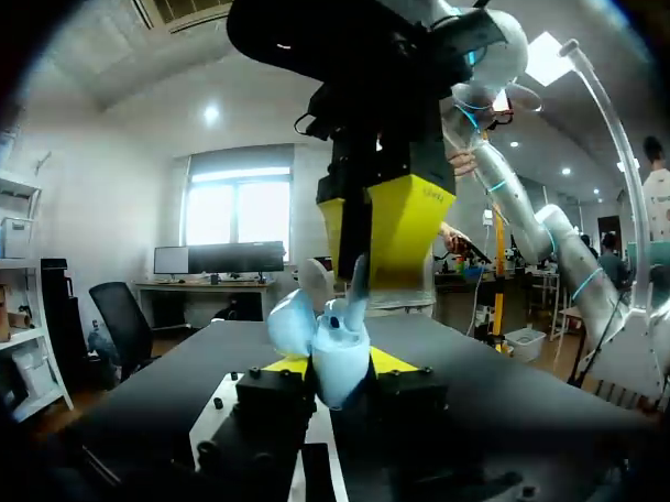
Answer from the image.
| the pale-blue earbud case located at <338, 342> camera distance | 3.4 in |
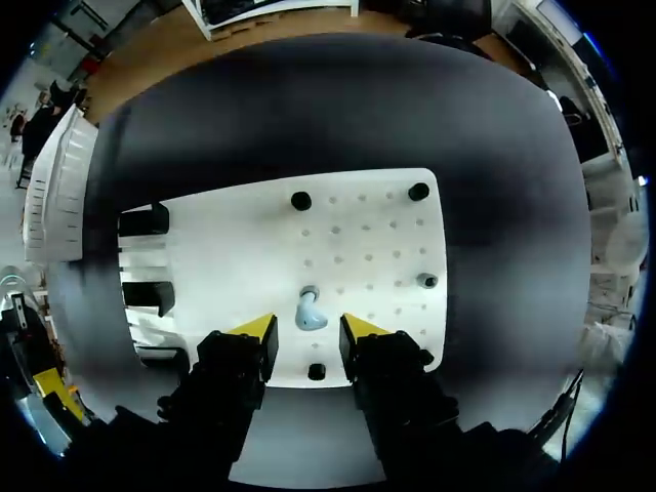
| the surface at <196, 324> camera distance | 5.8 in |
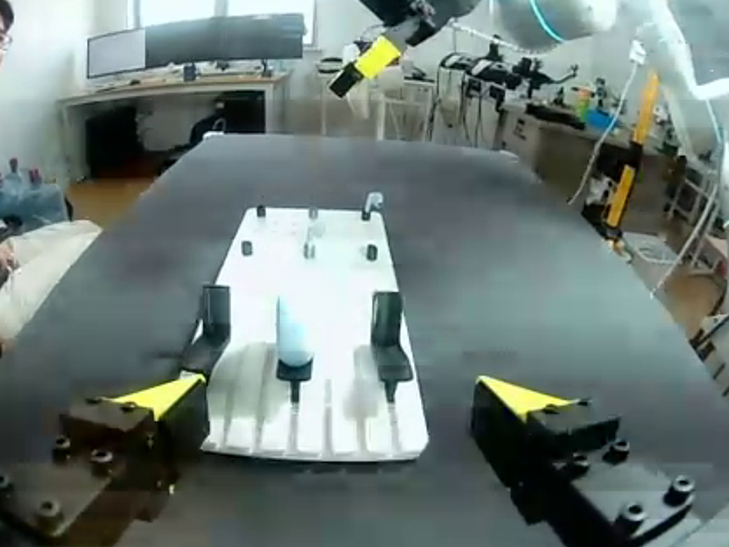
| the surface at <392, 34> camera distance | 11.4 in |
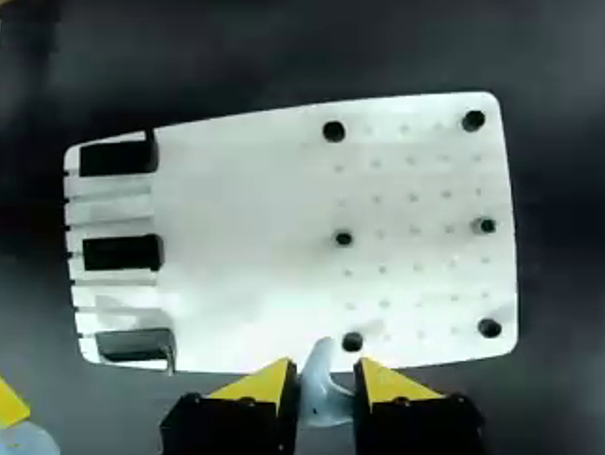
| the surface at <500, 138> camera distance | 8.2 in |
